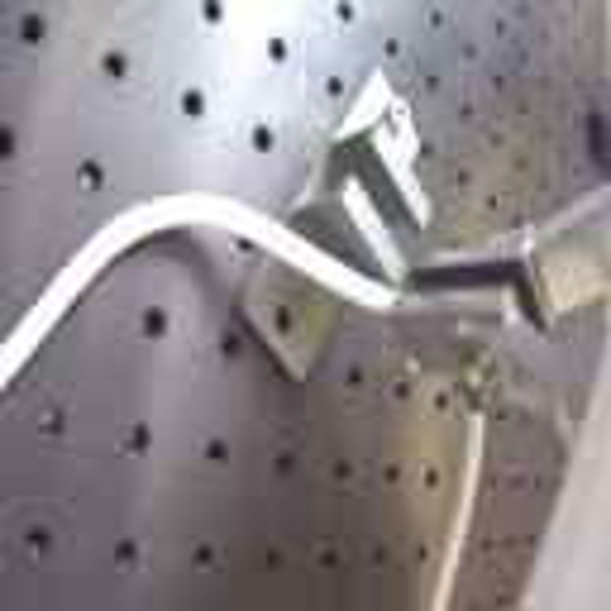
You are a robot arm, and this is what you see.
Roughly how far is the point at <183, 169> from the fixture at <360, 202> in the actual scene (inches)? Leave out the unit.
2.0
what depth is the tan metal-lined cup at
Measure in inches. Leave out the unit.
No tan metal-lined cup visible
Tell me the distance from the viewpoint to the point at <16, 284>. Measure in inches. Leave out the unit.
4.3
